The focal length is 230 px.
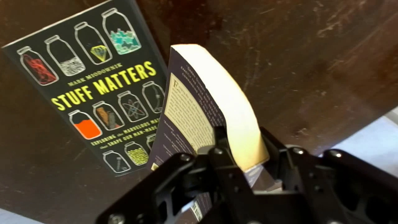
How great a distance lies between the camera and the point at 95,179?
39.9 cm

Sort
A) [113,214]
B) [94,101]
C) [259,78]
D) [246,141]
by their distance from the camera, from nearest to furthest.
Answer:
[113,214]
[246,141]
[94,101]
[259,78]

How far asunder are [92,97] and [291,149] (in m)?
0.243

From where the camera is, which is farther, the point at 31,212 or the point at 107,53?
the point at 31,212

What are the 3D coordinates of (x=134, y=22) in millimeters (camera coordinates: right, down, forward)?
(-70, -96, 240)

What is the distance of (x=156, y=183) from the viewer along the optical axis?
99 millimetres

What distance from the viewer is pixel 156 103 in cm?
29.7

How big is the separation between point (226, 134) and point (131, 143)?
0.216m

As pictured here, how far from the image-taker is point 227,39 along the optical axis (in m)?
0.285

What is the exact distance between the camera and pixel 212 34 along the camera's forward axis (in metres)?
0.279

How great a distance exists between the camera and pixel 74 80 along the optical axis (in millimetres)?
267

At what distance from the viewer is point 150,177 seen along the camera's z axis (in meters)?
0.104

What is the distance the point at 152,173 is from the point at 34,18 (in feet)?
0.799

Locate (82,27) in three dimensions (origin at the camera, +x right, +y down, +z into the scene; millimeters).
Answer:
(-122, -89, 236)

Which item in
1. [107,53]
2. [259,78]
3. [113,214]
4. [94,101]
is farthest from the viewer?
[259,78]

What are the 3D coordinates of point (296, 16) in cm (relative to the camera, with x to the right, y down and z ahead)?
(11.7, -11.9, 27.9)

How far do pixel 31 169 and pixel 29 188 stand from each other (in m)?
0.049

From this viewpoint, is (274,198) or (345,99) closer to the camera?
(274,198)

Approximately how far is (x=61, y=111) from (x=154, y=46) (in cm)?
14.6

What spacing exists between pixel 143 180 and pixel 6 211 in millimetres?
483

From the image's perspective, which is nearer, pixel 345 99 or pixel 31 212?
pixel 345 99

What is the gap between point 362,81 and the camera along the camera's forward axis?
0.348 m

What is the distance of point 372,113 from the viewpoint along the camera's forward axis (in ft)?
1.298
